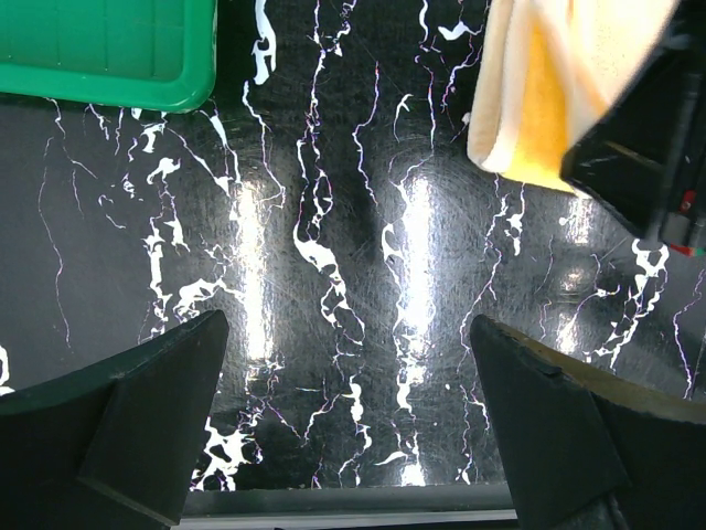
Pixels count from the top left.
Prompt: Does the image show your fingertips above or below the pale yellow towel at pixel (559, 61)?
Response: In the image, the fingertips are below the pale yellow towel at pixel (559, 61).

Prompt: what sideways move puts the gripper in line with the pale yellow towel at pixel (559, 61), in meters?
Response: Best guess: 0.111 meters to the right.

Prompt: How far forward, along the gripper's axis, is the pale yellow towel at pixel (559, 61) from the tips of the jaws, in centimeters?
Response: 15.1 centimeters ahead.

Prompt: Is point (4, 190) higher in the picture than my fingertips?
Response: Yes.

